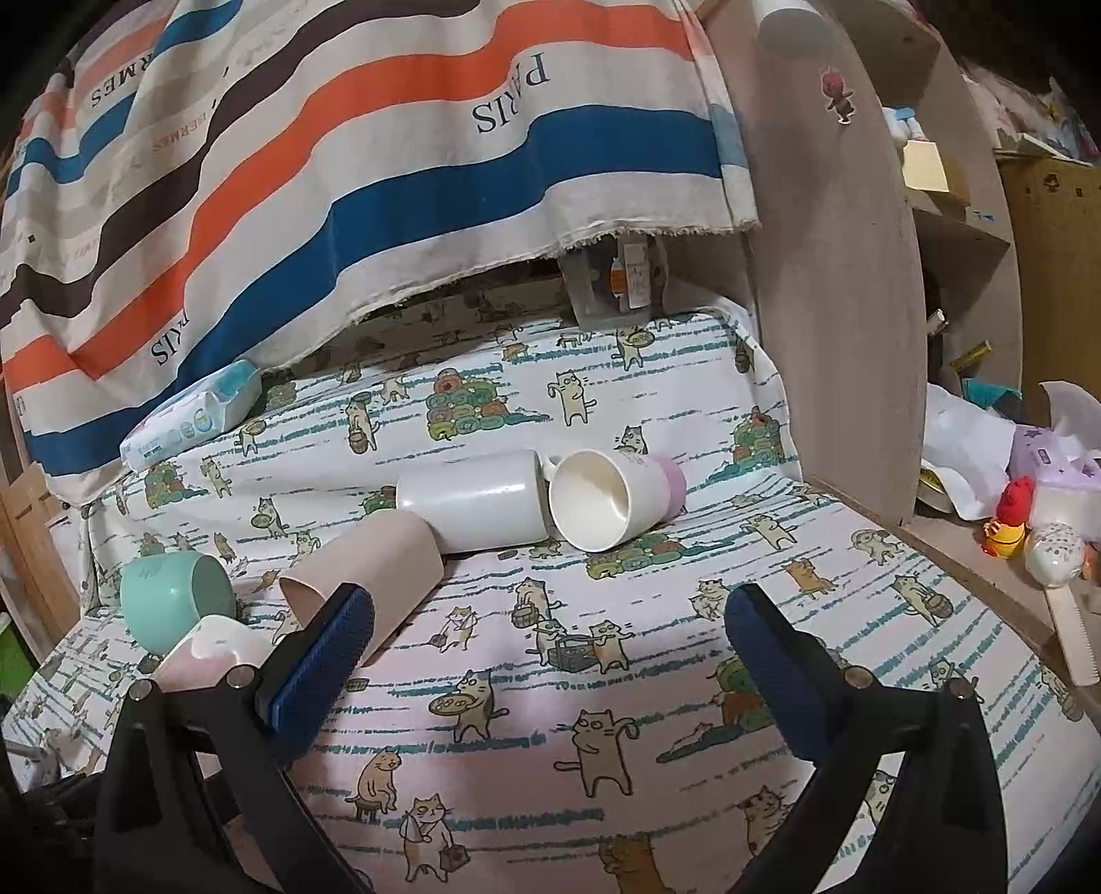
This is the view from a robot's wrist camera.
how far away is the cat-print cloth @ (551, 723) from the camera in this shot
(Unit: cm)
17.8 centimetres.
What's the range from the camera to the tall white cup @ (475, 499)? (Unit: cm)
31.2 centimetres.
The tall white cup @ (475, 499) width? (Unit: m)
0.100 metres.
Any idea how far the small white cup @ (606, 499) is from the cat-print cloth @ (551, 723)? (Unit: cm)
21.2 centimetres.
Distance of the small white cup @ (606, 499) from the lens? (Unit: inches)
14.2 inches.
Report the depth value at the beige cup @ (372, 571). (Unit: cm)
24.6 centimetres.
